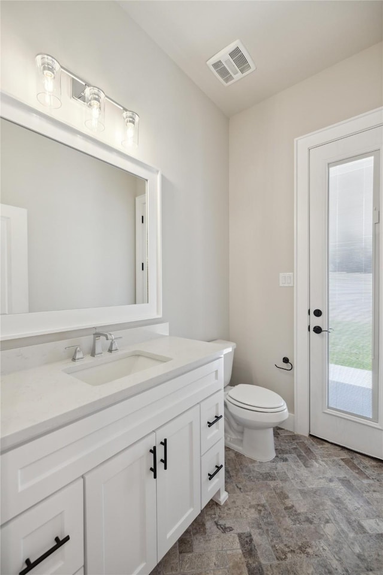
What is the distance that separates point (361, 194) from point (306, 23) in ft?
3.66

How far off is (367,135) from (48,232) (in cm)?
209

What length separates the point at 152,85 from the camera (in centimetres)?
167

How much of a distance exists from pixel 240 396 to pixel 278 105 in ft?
7.72

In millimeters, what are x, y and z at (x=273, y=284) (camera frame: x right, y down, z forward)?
(707, -23, 2213)

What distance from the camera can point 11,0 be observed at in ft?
3.42

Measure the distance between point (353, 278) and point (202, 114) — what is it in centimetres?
176

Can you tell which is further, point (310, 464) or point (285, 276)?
point (285, 276)

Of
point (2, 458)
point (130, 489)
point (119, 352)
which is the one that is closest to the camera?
point (2, 458)

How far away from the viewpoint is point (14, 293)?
1.05m

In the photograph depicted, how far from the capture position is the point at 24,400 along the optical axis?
758mm

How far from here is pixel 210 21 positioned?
61.2 inches

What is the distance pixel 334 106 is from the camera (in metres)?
1.88

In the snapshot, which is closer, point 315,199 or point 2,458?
point 2,458

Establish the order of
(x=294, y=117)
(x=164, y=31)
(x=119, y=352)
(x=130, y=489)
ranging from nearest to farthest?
(x=130, y=489) → (x=119, y=352) → (x=164, y=31) → (x=294, y=117)

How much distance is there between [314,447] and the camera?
188 cm

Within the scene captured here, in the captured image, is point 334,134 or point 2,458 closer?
point 2,458

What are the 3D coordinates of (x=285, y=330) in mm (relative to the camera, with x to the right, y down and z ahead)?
(789, 363, 2141)

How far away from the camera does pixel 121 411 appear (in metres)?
0.84

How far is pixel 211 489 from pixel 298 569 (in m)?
0.44

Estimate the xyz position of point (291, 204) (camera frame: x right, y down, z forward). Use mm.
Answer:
(815, -678, 2092)

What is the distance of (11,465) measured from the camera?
1.95 feet

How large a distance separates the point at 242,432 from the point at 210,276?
122 cm
